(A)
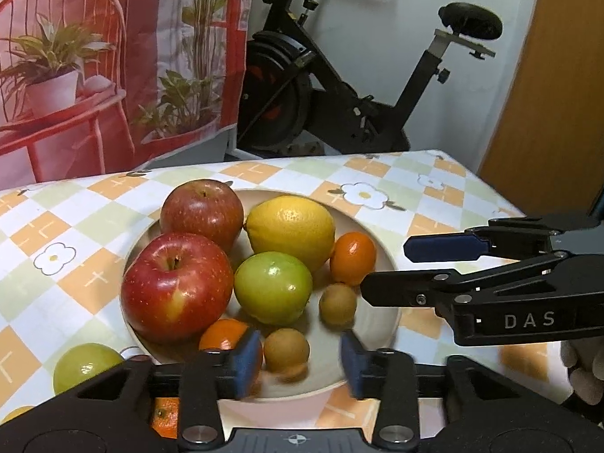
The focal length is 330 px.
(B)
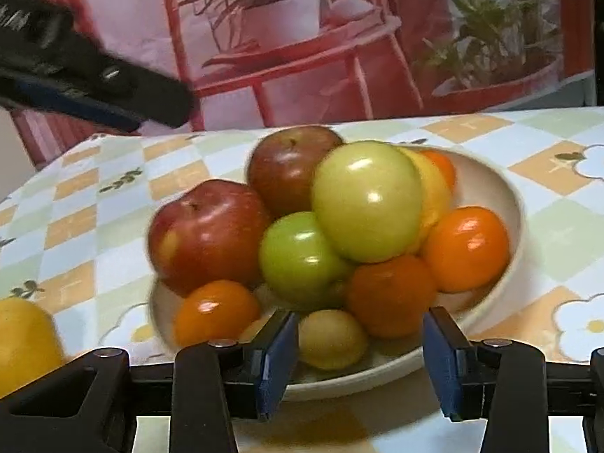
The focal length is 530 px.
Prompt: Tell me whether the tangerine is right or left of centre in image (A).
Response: left

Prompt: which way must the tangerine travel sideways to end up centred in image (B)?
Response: left

